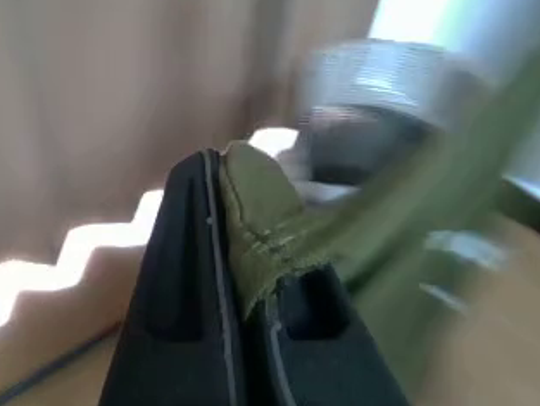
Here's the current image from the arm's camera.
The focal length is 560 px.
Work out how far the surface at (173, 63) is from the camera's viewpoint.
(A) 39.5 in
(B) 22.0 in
(A) 39.5 in
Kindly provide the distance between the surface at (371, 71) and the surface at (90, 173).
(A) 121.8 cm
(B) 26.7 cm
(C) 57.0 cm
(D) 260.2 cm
(C) 57.0 cm
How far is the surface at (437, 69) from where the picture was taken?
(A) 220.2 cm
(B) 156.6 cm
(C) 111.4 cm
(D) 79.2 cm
(C) 111.4 cm
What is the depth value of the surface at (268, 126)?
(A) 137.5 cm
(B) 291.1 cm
(A) 137.5 cm
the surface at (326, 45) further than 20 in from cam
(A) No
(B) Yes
(B) Yes
